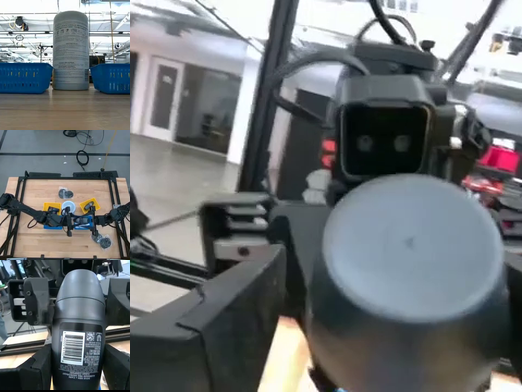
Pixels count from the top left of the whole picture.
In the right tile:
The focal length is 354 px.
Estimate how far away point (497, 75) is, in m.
4.024
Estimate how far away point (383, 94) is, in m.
0.171
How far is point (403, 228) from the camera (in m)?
0.076
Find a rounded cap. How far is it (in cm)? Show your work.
Location: (409, 261)
Endpoints: (311, 283), (506, 283)
Span in the image = 506 - 311 = 195 px
Physical span ≈ 4.0 cm
Depth = focal length · physical span / span in the image = 354 · 4.0 / 195 = 7.3 cm
